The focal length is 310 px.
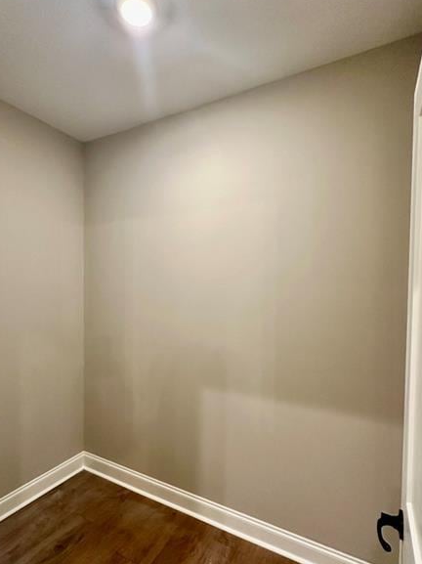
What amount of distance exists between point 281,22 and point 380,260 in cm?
110

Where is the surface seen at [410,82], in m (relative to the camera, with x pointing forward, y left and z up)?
(1.45, -0.87, 0.86)

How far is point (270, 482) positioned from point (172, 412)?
2.30 ft

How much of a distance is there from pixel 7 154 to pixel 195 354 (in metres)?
1.71

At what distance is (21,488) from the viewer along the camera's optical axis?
1.90 meters

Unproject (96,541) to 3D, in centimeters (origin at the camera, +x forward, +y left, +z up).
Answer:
(163, 65, -147)

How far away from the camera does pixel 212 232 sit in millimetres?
1860

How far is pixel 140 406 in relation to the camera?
2.09m

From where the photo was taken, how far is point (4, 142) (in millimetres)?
1885

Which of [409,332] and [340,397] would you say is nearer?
[409,332]

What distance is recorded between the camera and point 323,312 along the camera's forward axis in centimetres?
158

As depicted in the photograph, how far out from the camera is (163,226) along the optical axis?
2023 mm

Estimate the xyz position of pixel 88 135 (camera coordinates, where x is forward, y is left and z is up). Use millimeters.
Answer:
(2283, 906, 1064)

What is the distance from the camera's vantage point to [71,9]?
1278mm

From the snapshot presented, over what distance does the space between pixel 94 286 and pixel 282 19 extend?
1.90 metres

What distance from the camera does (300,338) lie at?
5.35 ft

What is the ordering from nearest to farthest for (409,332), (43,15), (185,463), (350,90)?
(409,332)
(43,15)
(350,90)
(185,463)

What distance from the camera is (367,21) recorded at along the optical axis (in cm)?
137

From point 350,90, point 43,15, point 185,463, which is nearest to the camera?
point 43,15

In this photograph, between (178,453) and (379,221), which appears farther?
(178,453)

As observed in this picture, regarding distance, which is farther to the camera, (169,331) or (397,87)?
(169,331)

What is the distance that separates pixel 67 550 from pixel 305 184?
7.66 ft

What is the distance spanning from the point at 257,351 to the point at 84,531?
1.48 m
